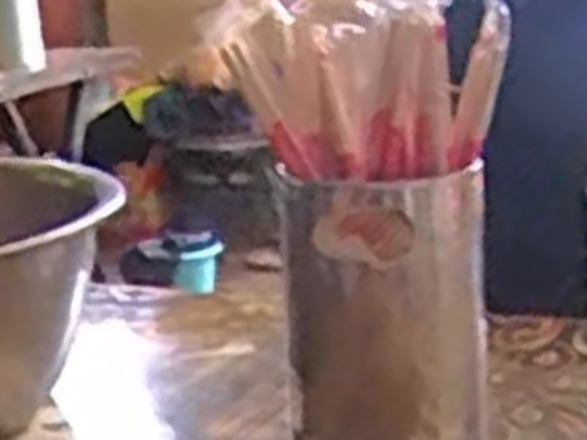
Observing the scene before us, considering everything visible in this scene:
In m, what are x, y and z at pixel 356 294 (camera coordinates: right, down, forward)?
(0.030, 0.036, 0.627)

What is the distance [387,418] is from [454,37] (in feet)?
0.629

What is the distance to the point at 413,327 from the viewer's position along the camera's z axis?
2.112 feet

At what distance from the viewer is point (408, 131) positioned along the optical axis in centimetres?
60.9

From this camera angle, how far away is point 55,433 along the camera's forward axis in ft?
2.651

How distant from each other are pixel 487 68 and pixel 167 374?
14.57 inches

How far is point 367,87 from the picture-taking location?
631 millimetres

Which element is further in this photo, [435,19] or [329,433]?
[329,433]

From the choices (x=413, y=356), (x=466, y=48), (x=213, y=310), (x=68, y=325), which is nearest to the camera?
(x=466, y=48)

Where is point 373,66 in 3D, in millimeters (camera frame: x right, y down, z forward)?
(38, -73, 624)

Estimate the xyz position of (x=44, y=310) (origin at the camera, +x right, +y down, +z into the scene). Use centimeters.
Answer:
(-15.0, 5.5, 80.4)

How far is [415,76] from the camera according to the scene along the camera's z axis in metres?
0.596

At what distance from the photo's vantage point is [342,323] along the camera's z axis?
63.8 centimetres

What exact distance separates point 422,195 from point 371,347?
0.087 m

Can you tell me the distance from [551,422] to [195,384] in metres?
0.249

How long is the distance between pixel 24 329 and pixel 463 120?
1.037ft

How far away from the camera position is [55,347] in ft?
2.666

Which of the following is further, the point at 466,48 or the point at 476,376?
the point at 476,376

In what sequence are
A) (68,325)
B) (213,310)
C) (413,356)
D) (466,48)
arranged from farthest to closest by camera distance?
(213,310), (68,325), (413,356), (466,48)

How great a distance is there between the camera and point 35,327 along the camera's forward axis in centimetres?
79.6

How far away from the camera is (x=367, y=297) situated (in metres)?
0.629

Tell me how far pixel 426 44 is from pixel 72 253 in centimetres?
31.5
